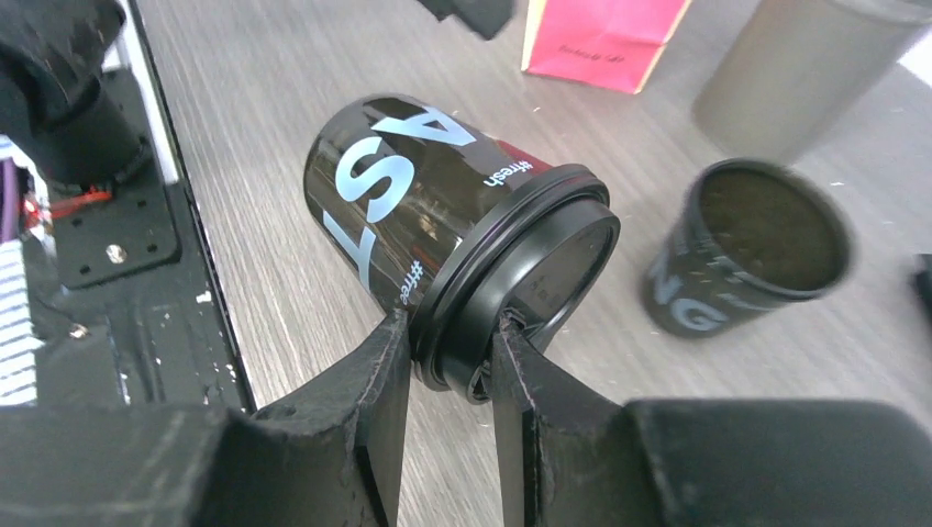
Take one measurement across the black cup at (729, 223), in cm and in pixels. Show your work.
True size ≈ 8.6 cm
Endpoints: (709, 167), (762, 314)
Apparent size = √((762 - 709)² + (314 - 167)²) = 156 px
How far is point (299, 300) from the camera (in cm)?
31.4
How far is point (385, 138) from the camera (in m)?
0.157
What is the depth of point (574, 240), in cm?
14.5
